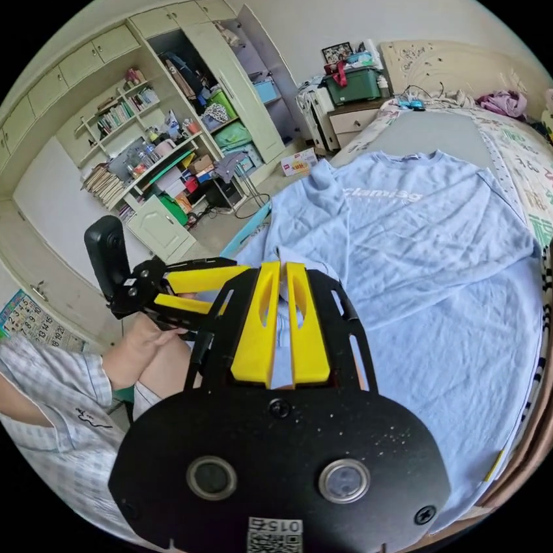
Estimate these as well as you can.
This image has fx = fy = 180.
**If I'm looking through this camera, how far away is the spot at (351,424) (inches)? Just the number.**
1.6

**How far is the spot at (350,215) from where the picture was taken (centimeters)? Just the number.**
42.3

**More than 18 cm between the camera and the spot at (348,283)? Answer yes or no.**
yes

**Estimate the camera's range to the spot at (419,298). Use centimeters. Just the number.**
23.6

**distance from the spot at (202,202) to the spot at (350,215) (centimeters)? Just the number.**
287.0

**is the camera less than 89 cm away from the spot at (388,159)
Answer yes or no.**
yes

